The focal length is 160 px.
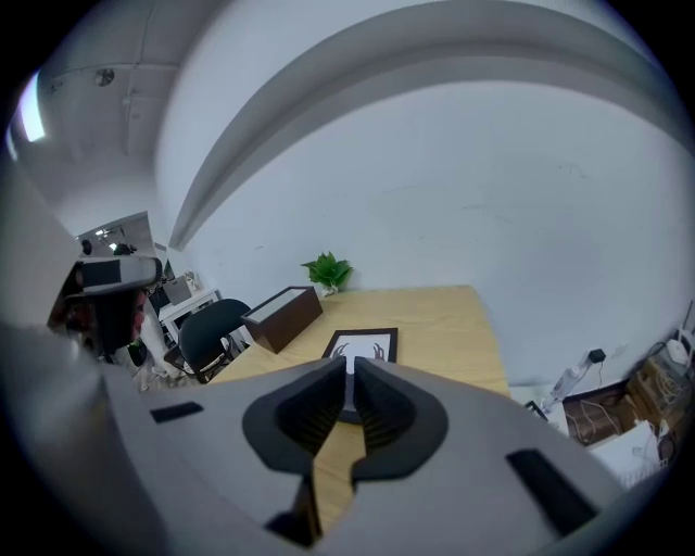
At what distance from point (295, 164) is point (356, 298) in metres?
0.566

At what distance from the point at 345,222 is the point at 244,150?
2.277ft

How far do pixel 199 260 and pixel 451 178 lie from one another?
2.271 m

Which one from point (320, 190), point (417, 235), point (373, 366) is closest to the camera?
point (373, 366)

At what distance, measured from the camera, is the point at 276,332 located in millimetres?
398

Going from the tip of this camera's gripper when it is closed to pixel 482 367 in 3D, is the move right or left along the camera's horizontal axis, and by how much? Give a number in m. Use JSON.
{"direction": "right", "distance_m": 0.225}

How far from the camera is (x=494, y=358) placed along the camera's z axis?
209 mm

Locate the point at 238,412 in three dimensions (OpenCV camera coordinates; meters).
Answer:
(-0.038, 0.046, 0.040)

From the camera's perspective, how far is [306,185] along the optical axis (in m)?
0.565

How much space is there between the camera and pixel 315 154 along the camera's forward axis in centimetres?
50.1

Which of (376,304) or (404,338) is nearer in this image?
(404,338)

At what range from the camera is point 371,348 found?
1.061 ft

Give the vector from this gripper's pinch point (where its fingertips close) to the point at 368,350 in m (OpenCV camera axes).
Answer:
(0.045, 0.098, 0.214)

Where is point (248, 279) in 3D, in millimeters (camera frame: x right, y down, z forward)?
(-697, 17, 1019)

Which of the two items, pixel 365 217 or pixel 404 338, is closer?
pixel 404 338

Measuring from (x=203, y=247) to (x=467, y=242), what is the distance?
1.962m

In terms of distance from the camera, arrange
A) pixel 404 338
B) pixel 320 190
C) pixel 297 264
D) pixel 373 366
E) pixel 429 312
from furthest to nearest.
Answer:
pixel 297 264 → pixel 320 190 → pixel 429 312 → pixel 404 338 → pixel 373 366

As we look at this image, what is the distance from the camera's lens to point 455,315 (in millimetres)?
347

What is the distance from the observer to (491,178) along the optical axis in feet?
1.032

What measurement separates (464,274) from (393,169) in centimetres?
37.8

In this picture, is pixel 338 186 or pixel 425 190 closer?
pixel 425 190

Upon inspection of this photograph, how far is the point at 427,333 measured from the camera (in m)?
0.325

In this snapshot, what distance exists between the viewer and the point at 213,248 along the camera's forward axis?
1.152 metres

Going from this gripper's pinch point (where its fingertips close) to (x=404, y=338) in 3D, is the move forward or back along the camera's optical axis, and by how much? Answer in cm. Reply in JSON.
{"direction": "forward", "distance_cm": 22.8}

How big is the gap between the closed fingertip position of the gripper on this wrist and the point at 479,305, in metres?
0.409

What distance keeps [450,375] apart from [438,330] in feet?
0.376

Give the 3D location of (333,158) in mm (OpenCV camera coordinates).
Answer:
(-54, -401, 481)
